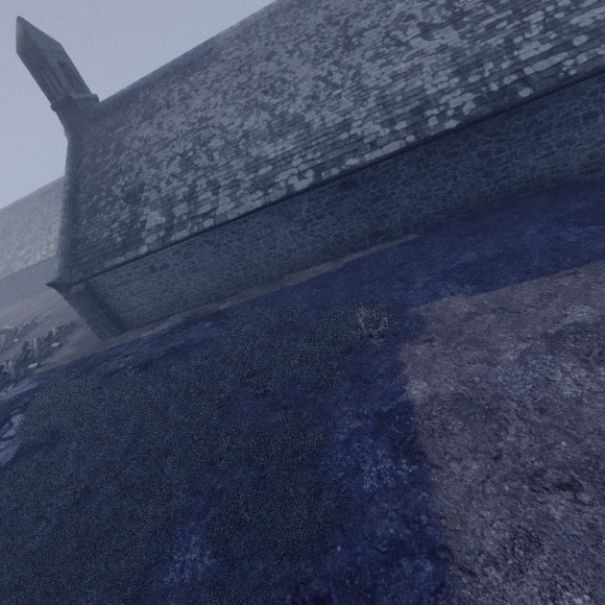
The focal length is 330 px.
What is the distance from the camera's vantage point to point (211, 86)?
538 inches

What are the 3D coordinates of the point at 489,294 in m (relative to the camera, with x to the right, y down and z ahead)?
(4.22, -0.19, 7.47)

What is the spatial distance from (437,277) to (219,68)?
12697 millimetres

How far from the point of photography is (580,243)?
762 centimetres

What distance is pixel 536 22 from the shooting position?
9.34 meters

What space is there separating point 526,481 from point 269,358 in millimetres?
5552

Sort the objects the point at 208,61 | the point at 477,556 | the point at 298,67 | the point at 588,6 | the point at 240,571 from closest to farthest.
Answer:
the point at 477,556
the point at 240,571
the point at 588,6
the point at 298,67
the point at 208,61

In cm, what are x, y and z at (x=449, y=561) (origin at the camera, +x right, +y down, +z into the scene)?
(173, 304, 404)

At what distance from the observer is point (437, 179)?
10.5 meters

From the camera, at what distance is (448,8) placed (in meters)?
10.5

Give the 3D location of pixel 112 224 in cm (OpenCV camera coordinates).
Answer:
(-795, -328, 1394)

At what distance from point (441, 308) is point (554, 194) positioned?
19.5 ft

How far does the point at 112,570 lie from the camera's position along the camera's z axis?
5.30 meters

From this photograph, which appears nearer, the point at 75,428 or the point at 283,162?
the point at 75,428

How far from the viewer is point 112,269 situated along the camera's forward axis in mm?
13511

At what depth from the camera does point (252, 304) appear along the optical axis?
39.8ft

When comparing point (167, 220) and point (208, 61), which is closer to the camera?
point (167, 220)

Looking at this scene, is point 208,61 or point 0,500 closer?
point 0,500

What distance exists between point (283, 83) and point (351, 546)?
13882 mm

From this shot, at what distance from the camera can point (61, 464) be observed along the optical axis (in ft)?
27.2

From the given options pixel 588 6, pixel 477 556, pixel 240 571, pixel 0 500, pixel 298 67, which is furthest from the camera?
pixel 298 67

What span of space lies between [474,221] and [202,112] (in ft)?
37.1

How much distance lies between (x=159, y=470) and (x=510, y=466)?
6150 mm
